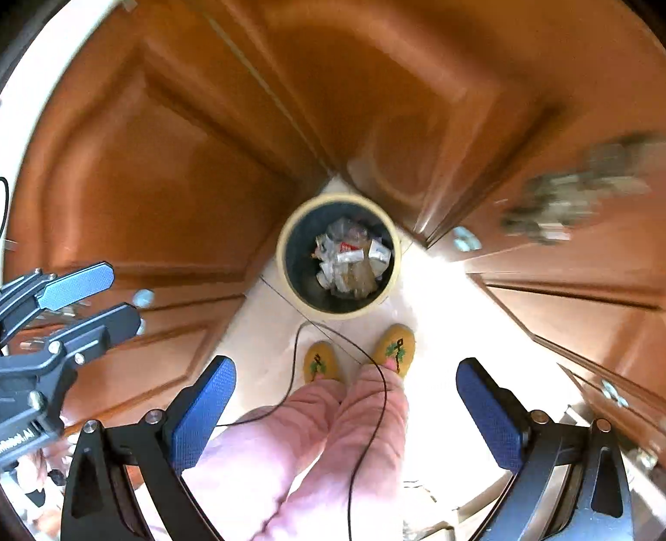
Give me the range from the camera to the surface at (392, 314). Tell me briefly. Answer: Around 71.7cm.
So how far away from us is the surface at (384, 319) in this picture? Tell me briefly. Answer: Around 72.4cm.
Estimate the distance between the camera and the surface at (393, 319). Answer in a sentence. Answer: The depth is 71.7cm.
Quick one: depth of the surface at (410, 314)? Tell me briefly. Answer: Roughly 70.2cm.
